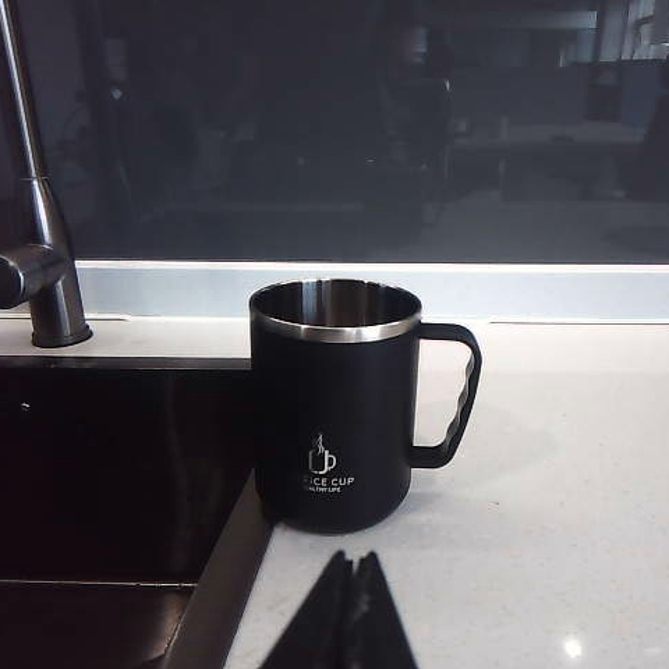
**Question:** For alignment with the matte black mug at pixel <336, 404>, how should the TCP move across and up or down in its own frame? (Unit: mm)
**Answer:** Left by 31mm and down by 93mm

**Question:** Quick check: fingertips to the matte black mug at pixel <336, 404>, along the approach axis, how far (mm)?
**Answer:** About 161mm

